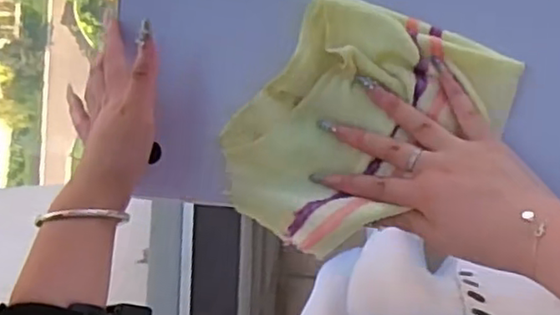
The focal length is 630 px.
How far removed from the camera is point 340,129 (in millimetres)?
490

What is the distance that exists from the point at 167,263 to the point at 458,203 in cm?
77.5

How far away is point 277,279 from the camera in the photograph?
124.5cm

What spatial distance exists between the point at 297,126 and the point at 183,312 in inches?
28.35

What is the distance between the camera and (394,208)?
0.47 meters

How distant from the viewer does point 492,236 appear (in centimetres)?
41.7

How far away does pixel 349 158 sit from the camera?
0.49 meters

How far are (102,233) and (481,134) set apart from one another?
11.16 inches

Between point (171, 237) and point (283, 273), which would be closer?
point (171, 237)

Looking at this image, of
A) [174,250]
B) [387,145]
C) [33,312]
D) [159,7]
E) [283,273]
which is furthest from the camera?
[283,273]

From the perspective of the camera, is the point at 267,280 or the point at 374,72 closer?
the point at 374,72

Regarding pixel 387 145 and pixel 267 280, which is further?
pixel 267 280

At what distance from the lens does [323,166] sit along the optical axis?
19.44 inches

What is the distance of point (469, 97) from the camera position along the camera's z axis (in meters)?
0.47

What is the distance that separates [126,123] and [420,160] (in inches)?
8.36

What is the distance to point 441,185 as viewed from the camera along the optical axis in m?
0.44

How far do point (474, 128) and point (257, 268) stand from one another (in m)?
0.76

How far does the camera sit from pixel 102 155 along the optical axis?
1.487 ft

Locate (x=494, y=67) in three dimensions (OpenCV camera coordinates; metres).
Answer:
(0.161, -0.068, 0.472)

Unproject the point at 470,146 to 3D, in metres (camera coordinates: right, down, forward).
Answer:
(0.137, -0.008, 0.452)

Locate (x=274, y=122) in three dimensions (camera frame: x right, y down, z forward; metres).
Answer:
(-0.004, -0.028, 0.495)

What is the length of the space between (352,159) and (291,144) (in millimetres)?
49

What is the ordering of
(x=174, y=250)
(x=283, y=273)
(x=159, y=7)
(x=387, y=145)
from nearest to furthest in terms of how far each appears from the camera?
1. (x=387, y=145)
2. (x=159, y=7)
3. (x=174, y=250)
4. (x=283, y=273)
